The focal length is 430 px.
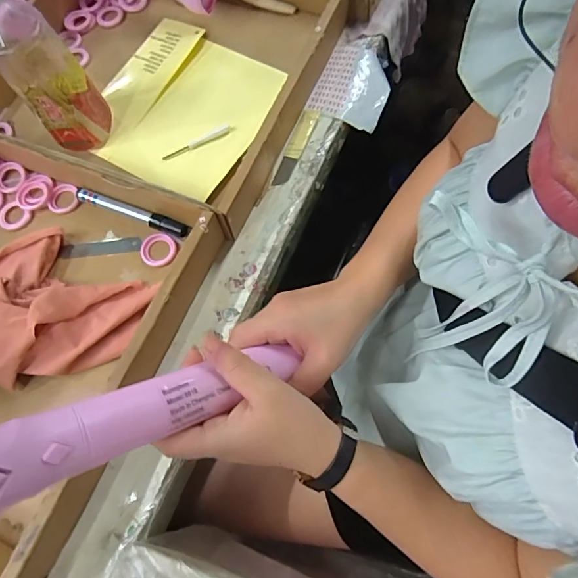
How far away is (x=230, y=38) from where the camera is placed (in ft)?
1.809

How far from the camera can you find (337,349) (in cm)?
32.3

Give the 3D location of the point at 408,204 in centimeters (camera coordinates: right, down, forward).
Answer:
(11.0, -7.7, 39.7)

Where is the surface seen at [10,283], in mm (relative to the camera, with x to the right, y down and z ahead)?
(-271, -5, 411)

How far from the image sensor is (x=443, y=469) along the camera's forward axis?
279 mm

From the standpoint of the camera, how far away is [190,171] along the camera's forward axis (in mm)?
487

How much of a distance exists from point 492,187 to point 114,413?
0.253 m

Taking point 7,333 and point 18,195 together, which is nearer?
point 7,333

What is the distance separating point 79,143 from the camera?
1.637ft

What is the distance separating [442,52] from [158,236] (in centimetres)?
75.1

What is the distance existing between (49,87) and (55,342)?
10.01 inches

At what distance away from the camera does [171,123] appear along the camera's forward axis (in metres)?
0.513

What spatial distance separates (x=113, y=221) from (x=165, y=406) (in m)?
0.284

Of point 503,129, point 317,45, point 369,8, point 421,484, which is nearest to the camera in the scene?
point 503,129

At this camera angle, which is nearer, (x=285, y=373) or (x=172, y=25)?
(x=285, y=373)

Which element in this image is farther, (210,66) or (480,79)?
(210,66)

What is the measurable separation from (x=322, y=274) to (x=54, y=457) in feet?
3.086

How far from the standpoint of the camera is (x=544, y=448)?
0.222 meters

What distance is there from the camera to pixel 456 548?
0.974 ft

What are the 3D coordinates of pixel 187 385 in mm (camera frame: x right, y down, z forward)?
(-64, 62, 269)

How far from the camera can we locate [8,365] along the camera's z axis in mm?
382

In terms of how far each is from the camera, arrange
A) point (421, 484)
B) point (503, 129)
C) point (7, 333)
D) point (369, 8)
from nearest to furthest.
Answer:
1. point (503, 129)
2. point (421, 484)
3. point (7, 333)
4. point (369, 8)

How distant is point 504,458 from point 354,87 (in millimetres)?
444
